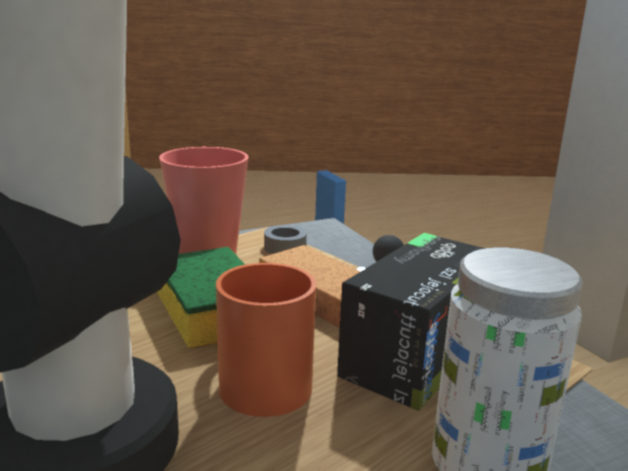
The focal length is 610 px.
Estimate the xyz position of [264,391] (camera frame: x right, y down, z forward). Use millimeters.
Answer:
(-33, 102, 403)

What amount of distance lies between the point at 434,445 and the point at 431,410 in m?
0.056

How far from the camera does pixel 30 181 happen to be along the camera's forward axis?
0.277 m

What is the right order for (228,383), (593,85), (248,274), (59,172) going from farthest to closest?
(593,85)
(248,274)
(228,383)
(59,172)

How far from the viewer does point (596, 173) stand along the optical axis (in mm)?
1641

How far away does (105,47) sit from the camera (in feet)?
0.890

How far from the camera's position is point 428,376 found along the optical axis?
1.379 ft

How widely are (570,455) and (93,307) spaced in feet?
0.990

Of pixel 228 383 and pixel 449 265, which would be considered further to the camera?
pixel 449 265

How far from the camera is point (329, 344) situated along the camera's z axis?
0.500m

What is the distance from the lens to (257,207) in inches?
112.41

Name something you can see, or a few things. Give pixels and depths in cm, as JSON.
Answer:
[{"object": "box", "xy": [400, 320], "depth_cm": 40.9}, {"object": "mug", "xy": [265, 338], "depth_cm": 38.9}, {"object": "jar", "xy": [506, 361], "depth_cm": 31.0}]

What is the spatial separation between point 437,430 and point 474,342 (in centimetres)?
7.4

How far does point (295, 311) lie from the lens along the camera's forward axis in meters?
0.391

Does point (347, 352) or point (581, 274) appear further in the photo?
point (581, 274)

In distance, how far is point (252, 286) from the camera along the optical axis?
44.4 centimetres

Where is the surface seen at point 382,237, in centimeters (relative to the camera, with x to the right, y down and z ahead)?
(7.2, 0.3, 64.7)

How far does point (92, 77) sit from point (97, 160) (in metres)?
0.039
